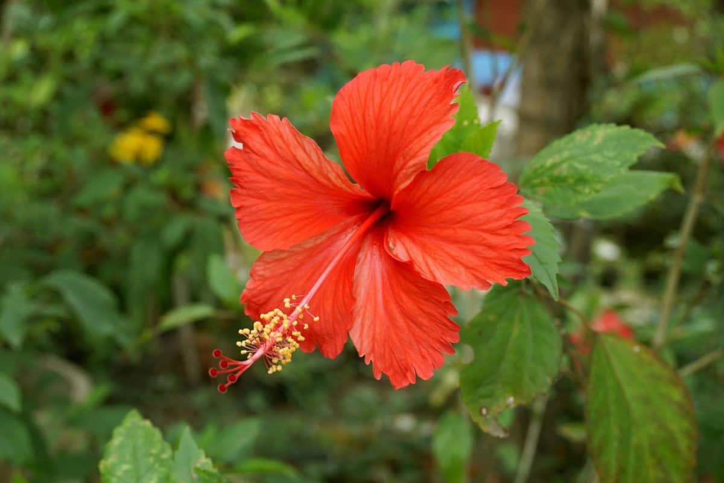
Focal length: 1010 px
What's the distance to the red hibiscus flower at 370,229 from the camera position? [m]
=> Depth: 0.353 m.
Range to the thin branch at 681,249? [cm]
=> That's 46.4 cm.
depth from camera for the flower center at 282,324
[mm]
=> Approximately 332 mm.
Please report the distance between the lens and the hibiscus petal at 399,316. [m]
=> 0.330 m from the camera.
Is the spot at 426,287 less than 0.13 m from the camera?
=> Nope
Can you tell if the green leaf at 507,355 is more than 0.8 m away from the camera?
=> Nope
